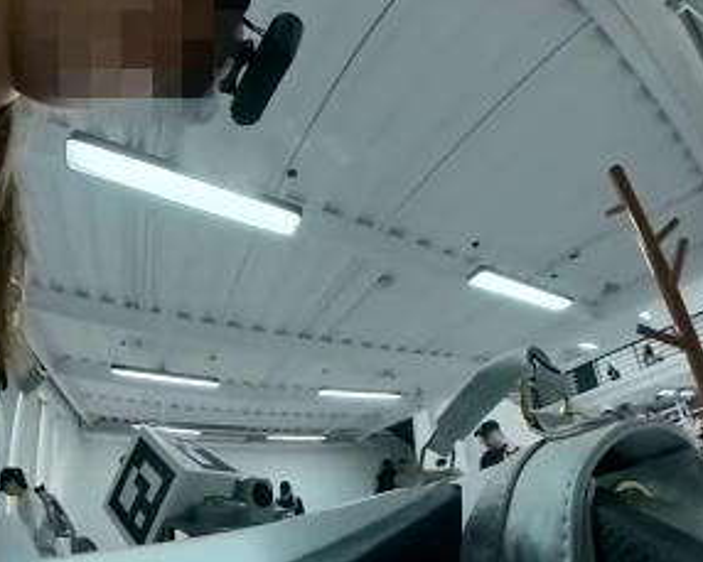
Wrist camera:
Operator: Where in the image can you see a stitched strap?
Robot: (485, 546)
Operator: From where the camera sits, does point (421, 84) lie nearer than point (406, 303)? True or false?
Robot: True
